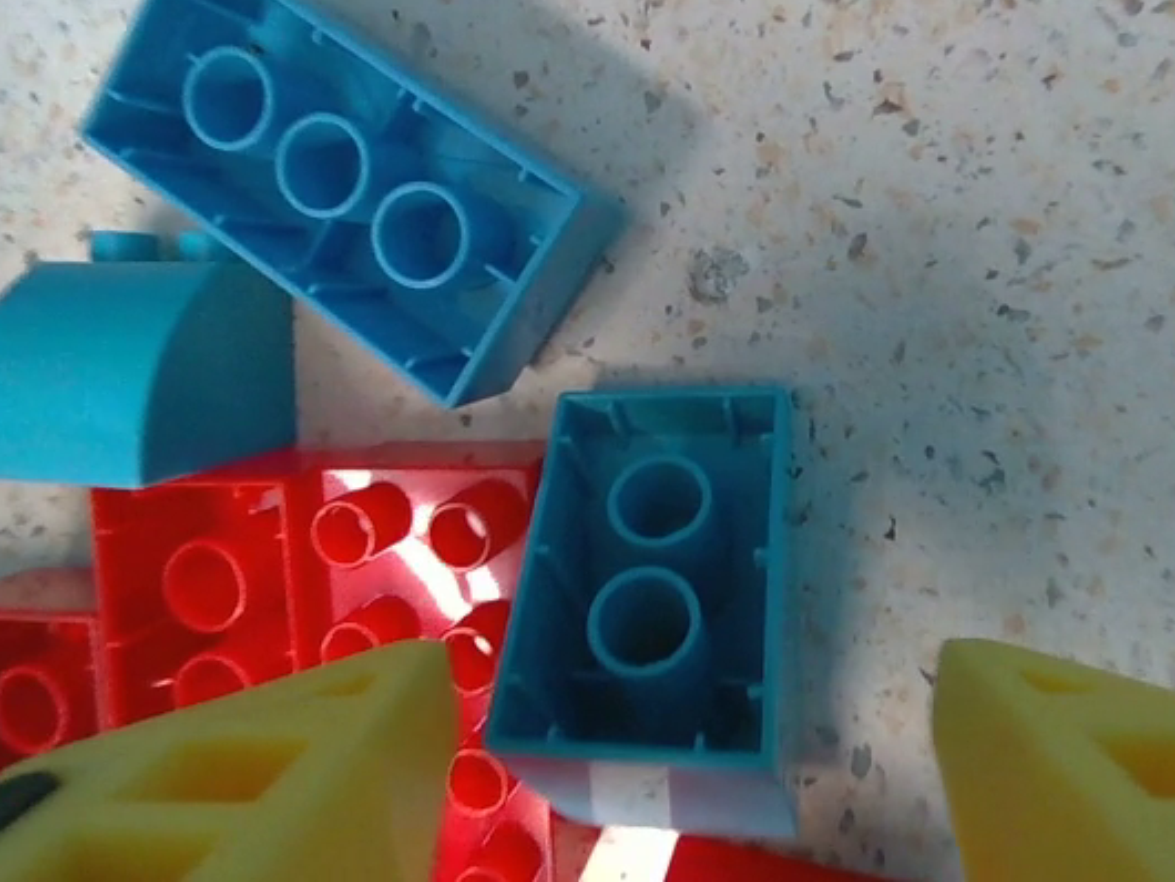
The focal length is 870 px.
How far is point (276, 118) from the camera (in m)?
0.109
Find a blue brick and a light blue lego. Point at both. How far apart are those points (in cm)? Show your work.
Blue brick: pixel (644, 683), depth ≈ 9.7 cm
Light blue lego: pixel (402, 216), depth ≈ 10.9 cm
Difference in the image plane ≈ 6.2 cm
Depth difference = 10.9 − 9.7 = 1.2 cm
Distance = √(difference in the image plane² + depth difference²) = √(6.2² + 1.2²) = 6.3 cm
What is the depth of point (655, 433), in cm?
12.3
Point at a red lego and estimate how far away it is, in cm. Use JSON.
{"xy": [34, 628], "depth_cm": 12.4}
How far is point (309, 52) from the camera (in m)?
0.119
